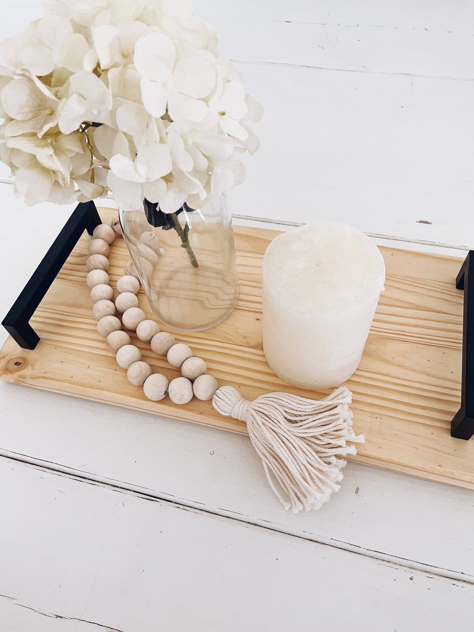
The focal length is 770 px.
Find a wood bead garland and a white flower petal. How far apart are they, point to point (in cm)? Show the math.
Wood bead garland: pixel (268, 417), depth ~ 50.4 cm
White flower petal: pixel (154, 57), depth ~ 38.4 cm
Difference across the image ~ 20.6 cm
Depth difference = 50.4 - 38.4 = 12.0 cm
Straight-line distance = sqrt(difference across the image**2 + depth difference**2) = sqrt(20.6**2 + 12.0**2) = 23.8 cm
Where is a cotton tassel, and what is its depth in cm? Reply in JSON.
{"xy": [297, 440], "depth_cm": 49.7}
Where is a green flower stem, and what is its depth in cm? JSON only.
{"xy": [184, 239], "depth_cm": 51.8}
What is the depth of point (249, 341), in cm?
56.3
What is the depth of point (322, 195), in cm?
71.1
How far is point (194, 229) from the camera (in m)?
0.532
